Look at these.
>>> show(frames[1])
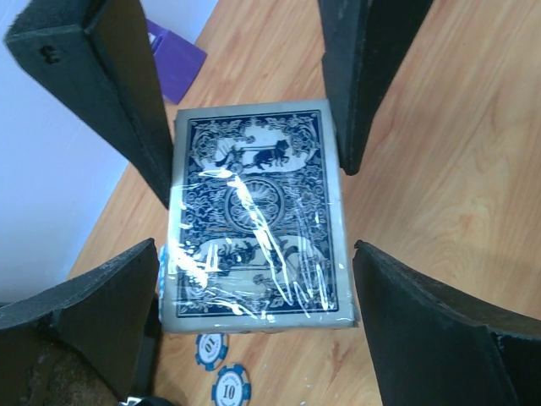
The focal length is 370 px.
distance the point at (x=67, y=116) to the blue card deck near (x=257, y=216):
0.538 m
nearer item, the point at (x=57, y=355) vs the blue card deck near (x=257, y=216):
the point at (x=57, y=355)
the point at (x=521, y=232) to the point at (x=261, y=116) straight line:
0.146 m
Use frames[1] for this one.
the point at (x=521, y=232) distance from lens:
0.188 m
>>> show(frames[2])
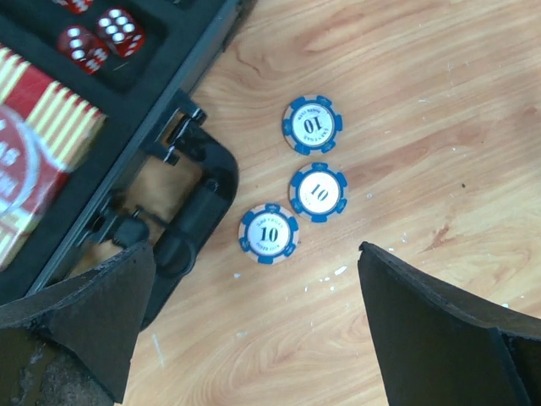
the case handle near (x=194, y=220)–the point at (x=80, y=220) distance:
0.061 m
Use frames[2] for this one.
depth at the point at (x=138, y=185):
0.228 m
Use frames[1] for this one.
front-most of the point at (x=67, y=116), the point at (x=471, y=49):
the point at (x=471, y=49)
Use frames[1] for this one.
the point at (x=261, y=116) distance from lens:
0.147 m
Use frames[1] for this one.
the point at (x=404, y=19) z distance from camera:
0.104 m
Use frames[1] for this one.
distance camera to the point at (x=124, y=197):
0.556 m
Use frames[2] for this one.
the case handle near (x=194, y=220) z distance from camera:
0.212 m
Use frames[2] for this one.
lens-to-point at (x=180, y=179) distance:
0.231 m
